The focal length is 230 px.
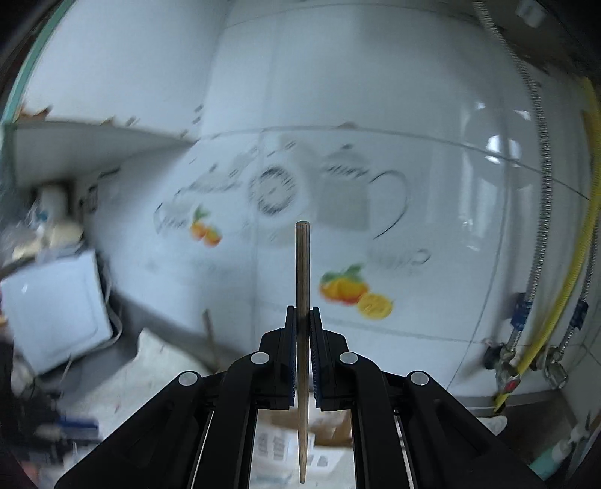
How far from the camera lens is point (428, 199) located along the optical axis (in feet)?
0.767

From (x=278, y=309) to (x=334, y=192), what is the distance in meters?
0.182

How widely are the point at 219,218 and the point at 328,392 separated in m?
0.313

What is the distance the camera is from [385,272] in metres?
0.269

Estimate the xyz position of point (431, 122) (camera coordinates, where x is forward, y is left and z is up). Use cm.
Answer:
(21.0, -15.8, 16.0)

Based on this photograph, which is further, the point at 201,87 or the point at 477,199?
the point at 201,87

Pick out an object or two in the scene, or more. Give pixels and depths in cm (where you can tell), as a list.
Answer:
- single wooden chopstick (301, 271)
- white utensil holder (285, 444): 21.1 cm
- tiled wall (375, 113): 23.1 cm

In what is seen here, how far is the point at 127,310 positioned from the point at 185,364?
0.277 metres

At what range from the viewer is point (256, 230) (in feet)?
1.036

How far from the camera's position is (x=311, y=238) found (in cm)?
29.2

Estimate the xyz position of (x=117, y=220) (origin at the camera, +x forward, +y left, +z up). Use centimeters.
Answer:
(44.9, 46.6, 9.0)

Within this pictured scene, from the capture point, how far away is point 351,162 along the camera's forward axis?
0.839ft

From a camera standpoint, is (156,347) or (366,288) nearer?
(366,288)

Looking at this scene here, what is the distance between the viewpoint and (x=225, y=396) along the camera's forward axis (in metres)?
0.060

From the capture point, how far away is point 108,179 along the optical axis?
1.450 feet

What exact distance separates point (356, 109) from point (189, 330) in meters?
0.475

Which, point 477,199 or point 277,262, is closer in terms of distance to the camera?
point 477,199

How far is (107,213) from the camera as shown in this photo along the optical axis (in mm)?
466
